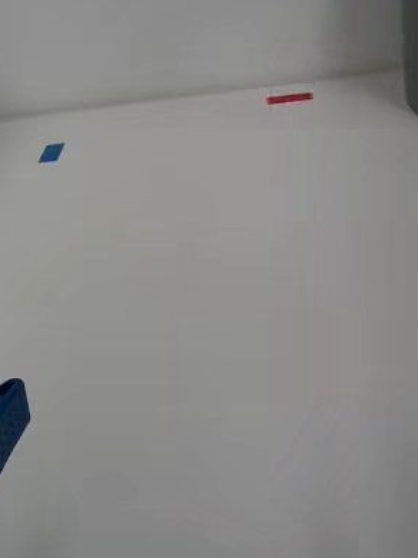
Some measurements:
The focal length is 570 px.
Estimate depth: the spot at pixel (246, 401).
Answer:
294 mm.
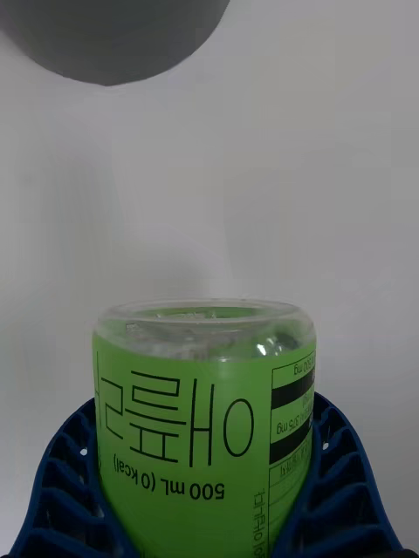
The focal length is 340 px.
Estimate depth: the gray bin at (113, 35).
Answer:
170 mm.
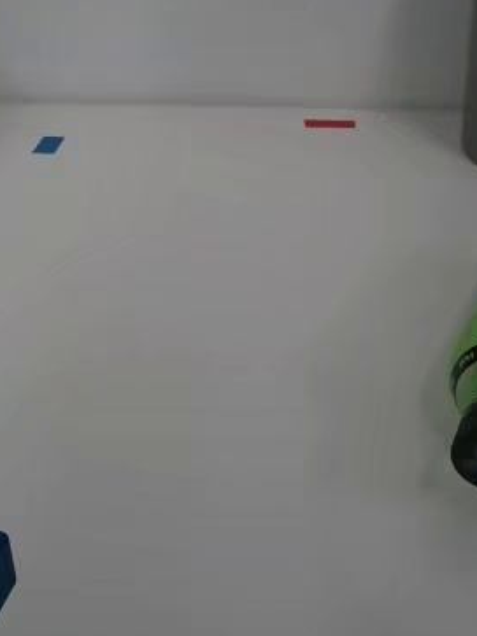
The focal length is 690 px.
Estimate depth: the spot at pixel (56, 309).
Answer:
399 mm.
